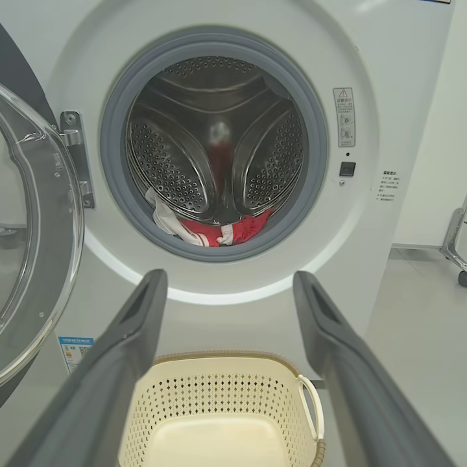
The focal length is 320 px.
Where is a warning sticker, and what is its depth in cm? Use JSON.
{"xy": [343, 93], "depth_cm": 42.0}
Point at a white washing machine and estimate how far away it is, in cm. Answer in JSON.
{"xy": [239, 107], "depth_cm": 72.9}
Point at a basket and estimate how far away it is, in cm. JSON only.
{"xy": [219, 414], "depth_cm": 60.0}
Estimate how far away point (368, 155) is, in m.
0.46
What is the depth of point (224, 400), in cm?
59.8
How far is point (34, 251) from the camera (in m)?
0.36
